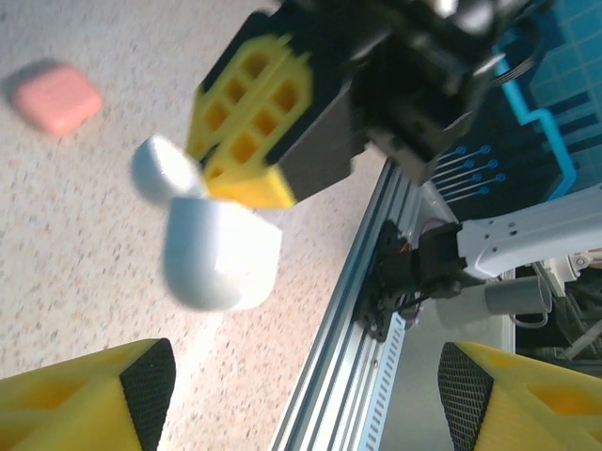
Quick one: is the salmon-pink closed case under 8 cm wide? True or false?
True.
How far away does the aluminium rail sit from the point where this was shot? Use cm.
47.7
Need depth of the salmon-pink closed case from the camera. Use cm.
27.8
